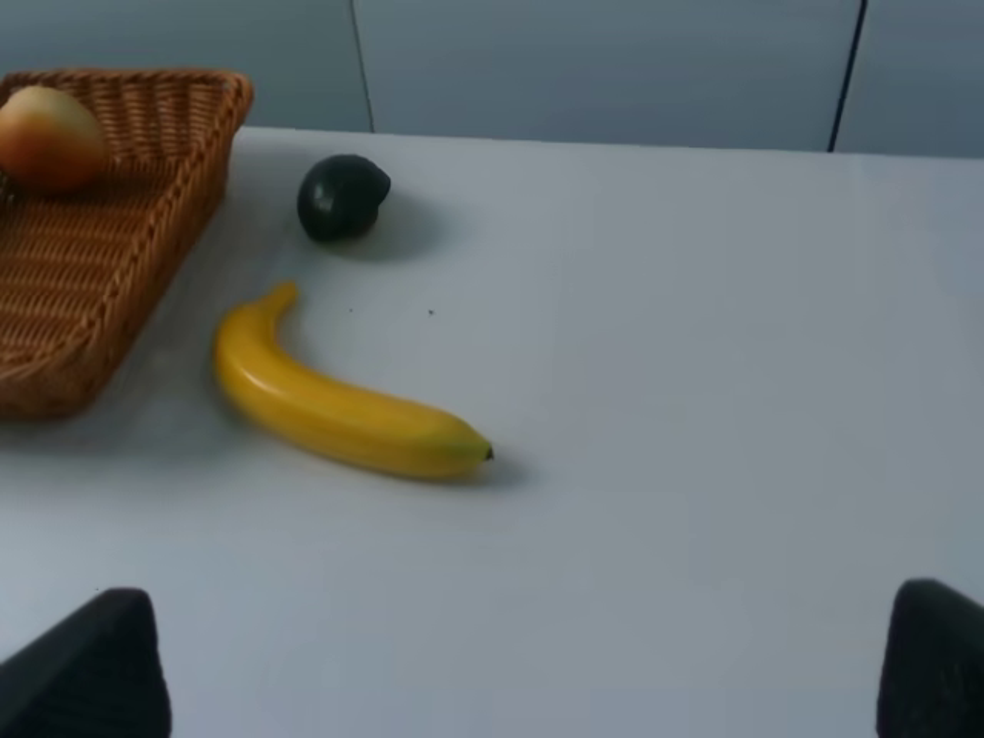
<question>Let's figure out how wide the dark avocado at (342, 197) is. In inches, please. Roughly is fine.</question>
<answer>2in</answer>
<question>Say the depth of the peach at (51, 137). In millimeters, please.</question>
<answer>594mm</answer>
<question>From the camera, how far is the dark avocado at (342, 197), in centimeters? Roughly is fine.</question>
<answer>58cm</answer>
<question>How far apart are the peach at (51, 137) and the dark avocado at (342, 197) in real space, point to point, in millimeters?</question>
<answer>190mm</answer>
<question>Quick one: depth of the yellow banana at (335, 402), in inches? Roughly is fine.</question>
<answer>18in</answer>
